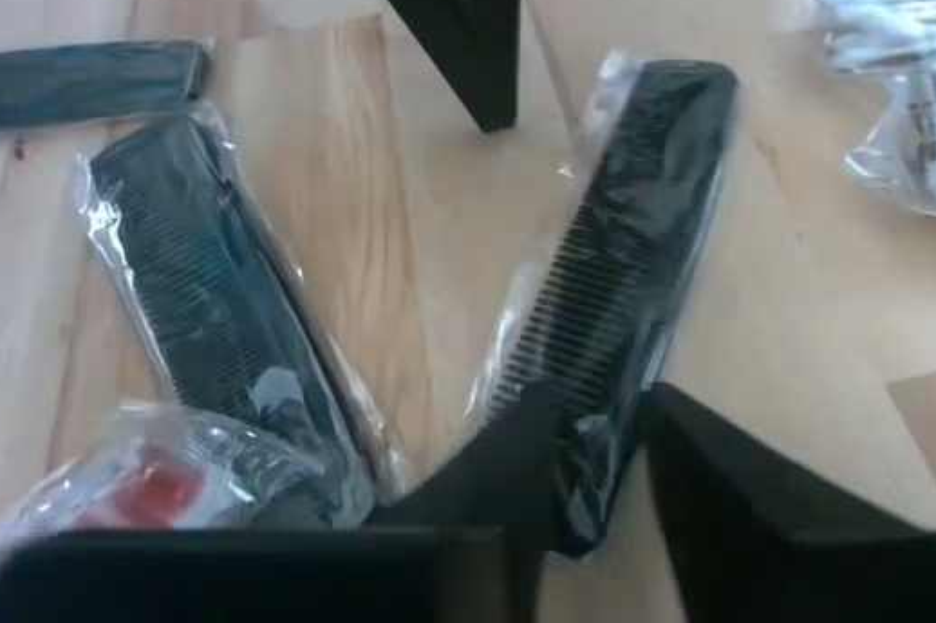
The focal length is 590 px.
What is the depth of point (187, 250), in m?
0.13
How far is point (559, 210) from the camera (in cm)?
13.0
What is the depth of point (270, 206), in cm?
13.6
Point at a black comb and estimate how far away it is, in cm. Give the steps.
Location: (591, 344)
Edge pixels: (547, 276), (675, 321)
Span in the image = sqrt((675 - 547)^2 + (321 - 276)^2) = 136 px
Physical span ≈ 2.8 cm
Distance = focal length * physical span / span in the image = 590 * 2.8 / 136 = 12.1 cm
